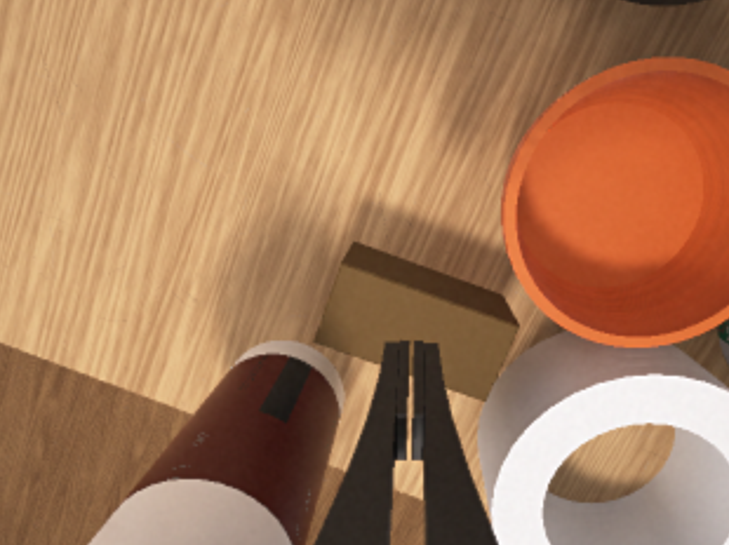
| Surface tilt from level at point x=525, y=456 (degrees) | 1° |
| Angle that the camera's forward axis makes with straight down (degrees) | 17° |
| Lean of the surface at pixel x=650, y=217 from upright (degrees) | 90° |
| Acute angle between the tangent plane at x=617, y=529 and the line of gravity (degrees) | 0° |
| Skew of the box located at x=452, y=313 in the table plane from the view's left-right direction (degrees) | 19° |
